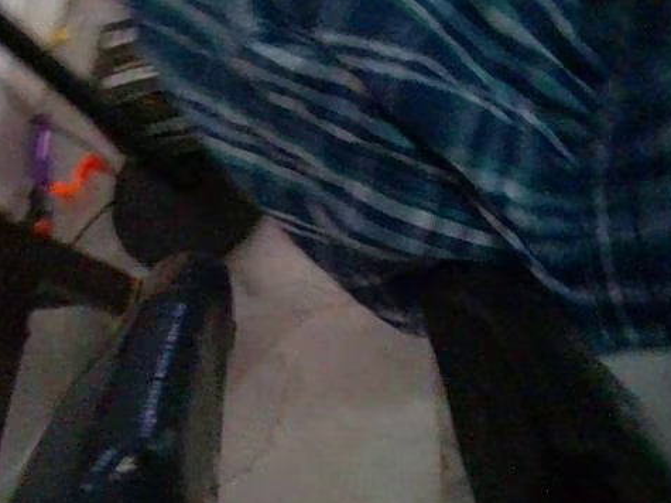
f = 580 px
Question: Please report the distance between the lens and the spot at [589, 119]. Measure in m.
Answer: 0.091 metres.

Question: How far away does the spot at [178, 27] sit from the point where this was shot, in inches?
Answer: The depth is 3.9 inches.

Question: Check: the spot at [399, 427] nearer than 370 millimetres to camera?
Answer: no

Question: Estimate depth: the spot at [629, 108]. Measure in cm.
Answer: Approximately 8.9 centimetres.

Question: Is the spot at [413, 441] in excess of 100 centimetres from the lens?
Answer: no

